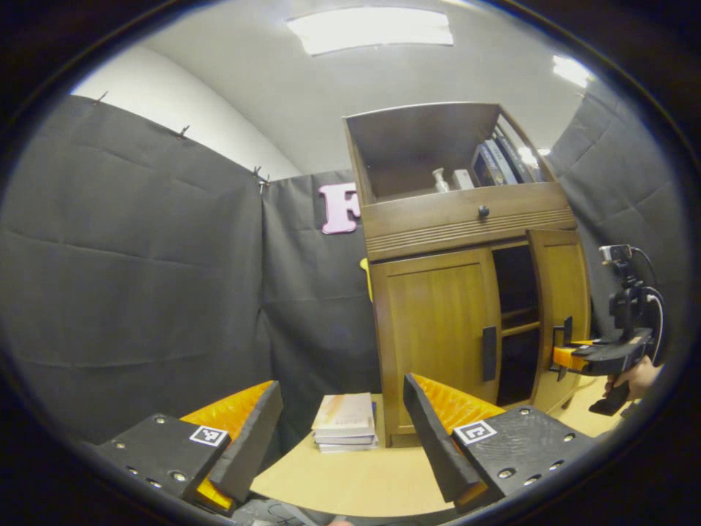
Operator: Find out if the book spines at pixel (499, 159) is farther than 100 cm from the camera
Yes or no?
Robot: No.
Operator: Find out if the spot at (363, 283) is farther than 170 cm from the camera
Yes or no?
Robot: No.
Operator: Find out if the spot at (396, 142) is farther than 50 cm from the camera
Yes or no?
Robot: Yes.
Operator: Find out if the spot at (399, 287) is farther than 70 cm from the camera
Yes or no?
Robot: No.
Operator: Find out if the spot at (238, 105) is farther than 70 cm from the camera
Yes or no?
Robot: Yes.
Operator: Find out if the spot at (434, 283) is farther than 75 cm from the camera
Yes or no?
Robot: No.
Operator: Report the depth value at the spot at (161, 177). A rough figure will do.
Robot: Its depth is about 69 cm.
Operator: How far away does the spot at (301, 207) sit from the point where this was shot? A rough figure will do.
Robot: I'd say 131 cm.
